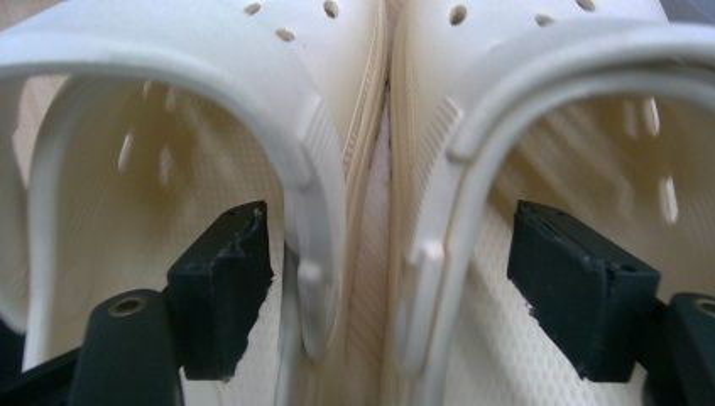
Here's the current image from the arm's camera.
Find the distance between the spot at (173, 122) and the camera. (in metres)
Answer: About 0.156 metres.
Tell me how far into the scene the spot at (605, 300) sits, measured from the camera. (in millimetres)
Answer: About 64 millimetres.
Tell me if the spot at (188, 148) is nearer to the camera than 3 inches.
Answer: No.
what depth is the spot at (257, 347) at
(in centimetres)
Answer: About 14.9 centimetres.
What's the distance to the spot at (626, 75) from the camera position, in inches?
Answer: About 2.8 inches.
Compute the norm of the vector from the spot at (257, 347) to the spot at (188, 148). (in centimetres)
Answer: About 8.9 centimetres.
